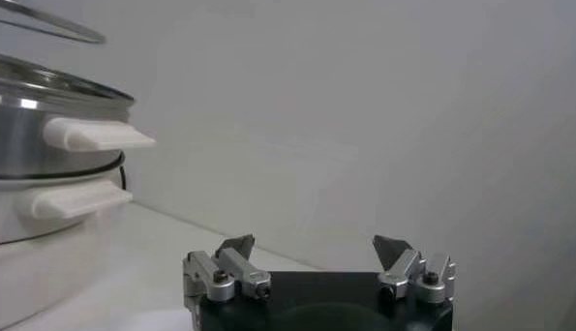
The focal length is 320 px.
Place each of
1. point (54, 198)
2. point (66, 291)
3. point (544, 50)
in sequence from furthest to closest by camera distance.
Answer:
point (544, 50) → point (66, 291) → point (54, 198)

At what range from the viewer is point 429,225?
21.11 inches

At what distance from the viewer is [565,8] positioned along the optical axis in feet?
1.507

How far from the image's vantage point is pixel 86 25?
62.9 centimetres

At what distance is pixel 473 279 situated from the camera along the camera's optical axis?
0.534m

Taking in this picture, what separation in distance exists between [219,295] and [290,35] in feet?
1.675

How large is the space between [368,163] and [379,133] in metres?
0.055

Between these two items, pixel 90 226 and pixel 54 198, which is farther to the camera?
pixel 90 226

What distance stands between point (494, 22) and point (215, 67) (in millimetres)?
473

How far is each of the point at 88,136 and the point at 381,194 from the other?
441 millimetres

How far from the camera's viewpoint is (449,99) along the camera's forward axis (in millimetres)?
506

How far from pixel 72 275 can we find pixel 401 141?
0.484 m

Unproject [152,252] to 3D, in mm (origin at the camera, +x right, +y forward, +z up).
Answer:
(-205, 488, -132)

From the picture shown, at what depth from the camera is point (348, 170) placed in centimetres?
55.5

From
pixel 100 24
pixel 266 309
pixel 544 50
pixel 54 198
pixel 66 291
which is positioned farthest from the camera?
pixel 100 24

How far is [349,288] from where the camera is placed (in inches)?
6.02

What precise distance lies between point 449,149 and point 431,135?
3.8 cm

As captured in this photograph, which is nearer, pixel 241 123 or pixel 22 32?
pixel 241 123

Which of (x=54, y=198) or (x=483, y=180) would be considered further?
(x=483, y=180)

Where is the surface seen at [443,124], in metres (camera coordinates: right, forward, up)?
(0.258, 0.513, 0.068)

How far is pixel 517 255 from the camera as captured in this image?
0.516 metres

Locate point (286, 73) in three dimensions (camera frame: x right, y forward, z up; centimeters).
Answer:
(-0.3, 57.0, 16.6)

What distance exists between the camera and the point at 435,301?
14.4 centimetres
